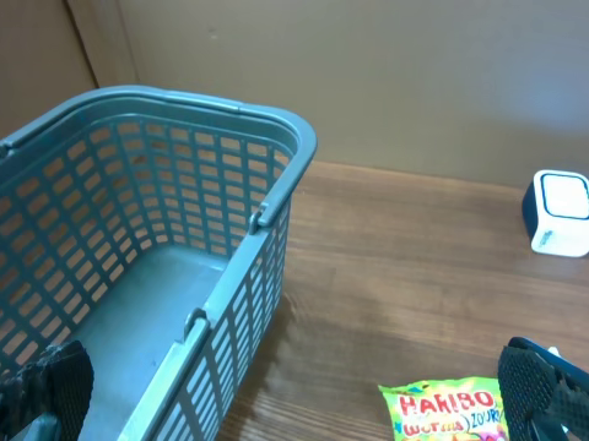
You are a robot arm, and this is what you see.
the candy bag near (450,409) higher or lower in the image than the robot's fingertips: lower
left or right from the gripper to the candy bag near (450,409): right
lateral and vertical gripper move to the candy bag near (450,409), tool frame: 168 millimeters right, 305 millimeters down
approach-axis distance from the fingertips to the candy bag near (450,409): 228 millimeters
